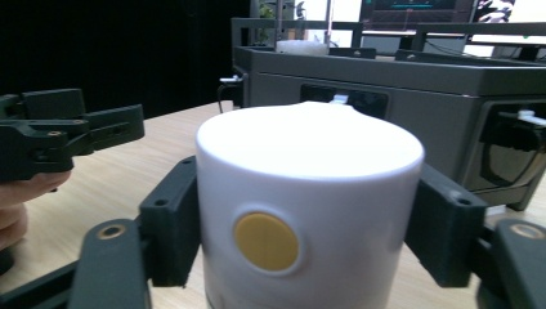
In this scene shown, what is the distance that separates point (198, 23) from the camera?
5.088 feet

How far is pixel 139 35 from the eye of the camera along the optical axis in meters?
1.42

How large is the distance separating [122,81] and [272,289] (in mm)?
1565

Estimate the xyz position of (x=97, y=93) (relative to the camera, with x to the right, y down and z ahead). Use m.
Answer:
(-0.801, -0.281, 1.275)

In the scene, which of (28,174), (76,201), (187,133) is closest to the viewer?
(28,174)

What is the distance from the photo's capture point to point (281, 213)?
0.06 meters

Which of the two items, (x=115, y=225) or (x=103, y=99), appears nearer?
(x=115, y=225)

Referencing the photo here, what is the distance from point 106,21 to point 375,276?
155.0 centimetres

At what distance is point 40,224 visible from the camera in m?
0.27

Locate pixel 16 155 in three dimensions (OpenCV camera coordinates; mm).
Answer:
(-149, 0, 162)

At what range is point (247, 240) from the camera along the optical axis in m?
0.07

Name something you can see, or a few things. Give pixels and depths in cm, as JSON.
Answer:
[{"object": "white container", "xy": [309, 213], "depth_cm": 6.0}]

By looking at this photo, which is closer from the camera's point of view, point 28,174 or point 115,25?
point 28,174

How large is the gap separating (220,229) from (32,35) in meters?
1.34

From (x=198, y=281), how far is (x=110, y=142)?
0.12 metres

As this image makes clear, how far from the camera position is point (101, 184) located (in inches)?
13.50

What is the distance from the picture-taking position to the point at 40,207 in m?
0.30

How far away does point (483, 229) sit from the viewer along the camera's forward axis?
7.0 centimetres
